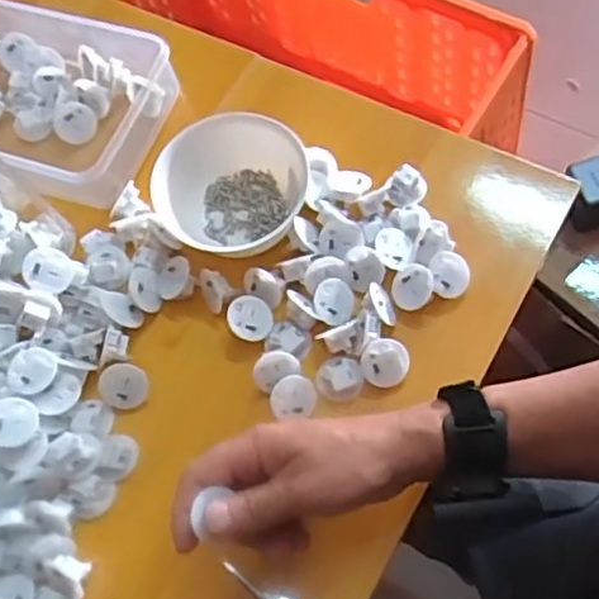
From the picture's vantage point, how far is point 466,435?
1.383ft

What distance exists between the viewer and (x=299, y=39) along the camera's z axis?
1171 mm

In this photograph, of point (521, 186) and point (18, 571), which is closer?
point (18, 571)

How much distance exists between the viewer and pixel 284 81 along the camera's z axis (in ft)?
2.222

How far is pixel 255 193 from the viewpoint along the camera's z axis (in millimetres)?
607

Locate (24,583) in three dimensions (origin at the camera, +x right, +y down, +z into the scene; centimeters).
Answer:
(-17.4, 18.3, 49.2)

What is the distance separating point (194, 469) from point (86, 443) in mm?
107

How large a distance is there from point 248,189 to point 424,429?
270mm

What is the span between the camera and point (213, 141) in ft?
1.962

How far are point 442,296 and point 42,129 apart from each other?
36.0 centimetres

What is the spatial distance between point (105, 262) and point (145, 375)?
9.4 cm

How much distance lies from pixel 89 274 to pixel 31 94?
0.634 feet

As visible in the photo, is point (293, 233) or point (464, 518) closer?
point (464, 518)

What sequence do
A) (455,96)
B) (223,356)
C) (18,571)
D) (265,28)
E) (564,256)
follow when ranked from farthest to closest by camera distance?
(265,28)
(455,96)
(564,256)
(223,356)
(18,571)

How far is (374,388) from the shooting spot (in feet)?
1.698

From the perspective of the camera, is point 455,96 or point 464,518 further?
point 455,96

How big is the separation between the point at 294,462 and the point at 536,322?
1.638 feet

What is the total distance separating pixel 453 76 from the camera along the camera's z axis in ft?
3.410

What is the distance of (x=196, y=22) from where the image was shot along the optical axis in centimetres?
124.2

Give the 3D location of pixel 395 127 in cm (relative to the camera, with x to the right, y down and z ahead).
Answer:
(8.2, -14.3, 64.1)

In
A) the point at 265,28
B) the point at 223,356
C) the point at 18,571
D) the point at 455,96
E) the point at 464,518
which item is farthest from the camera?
the point at 265,28

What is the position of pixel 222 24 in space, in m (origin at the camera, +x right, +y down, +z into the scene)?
(-0.115, -0.427, 1.246)

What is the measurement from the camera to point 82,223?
63.0cm
